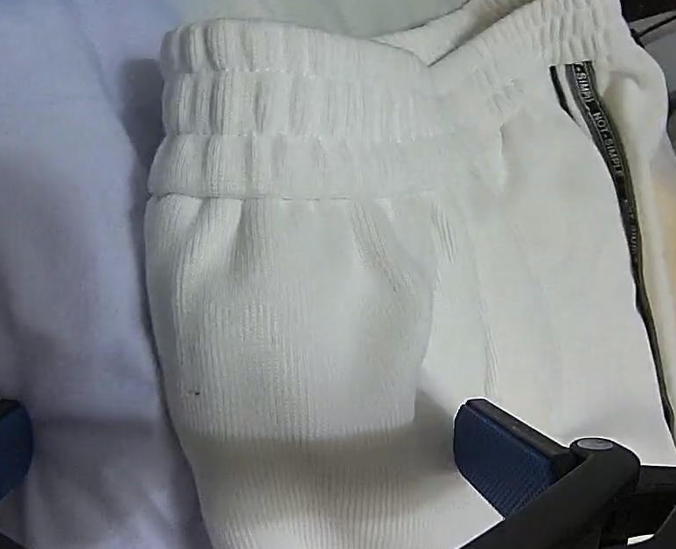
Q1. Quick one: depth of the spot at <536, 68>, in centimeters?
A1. 37.4

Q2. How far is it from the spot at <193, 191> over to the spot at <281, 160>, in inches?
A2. 1.0

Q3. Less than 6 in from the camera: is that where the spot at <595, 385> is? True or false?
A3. false

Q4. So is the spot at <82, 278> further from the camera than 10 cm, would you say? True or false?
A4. true

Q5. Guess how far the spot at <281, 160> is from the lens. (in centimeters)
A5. 17.5

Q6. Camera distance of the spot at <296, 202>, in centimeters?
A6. 17.6

